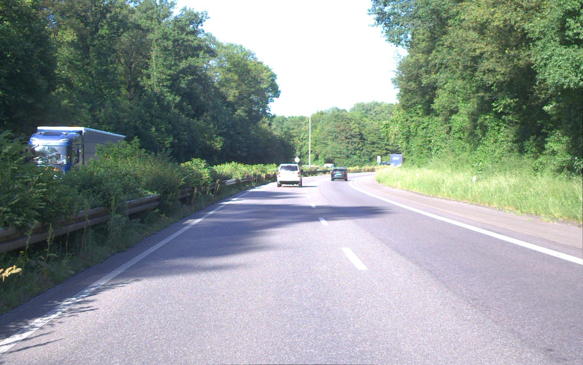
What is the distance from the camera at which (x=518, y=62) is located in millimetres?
40517

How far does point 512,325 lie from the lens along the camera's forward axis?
1016 cm

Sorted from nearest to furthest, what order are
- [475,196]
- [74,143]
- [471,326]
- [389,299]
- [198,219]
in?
[471,326] < [389,299] < [198,219] < [475,196] < [74,143]

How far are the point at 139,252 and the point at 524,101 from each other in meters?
31.2

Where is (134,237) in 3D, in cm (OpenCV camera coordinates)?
(-290, 108, 1937)

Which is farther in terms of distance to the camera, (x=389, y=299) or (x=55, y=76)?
(x=55, y=76)

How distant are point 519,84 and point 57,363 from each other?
39572mm

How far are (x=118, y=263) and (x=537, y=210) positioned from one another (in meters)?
20.2

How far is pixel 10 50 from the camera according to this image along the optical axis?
2800 inches

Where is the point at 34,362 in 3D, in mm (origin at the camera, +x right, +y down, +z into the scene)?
(-1996, 1425, 8136)

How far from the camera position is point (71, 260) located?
1522cm

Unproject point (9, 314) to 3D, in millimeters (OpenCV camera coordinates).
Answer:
(-2886, 1385, 10718)

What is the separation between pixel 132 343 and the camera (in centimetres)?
899

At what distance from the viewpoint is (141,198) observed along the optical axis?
2323 centimetres

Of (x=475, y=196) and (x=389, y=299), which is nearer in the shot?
(x=389, y=299)

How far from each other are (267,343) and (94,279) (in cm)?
559

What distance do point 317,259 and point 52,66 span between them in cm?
5845

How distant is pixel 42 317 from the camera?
10.4m

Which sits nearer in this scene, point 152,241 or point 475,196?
point 152,241

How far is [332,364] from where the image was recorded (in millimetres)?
8182

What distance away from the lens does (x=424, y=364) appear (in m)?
8.27

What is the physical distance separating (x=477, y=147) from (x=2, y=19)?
32.4m

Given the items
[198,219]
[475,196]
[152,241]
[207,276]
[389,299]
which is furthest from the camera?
[475,196]
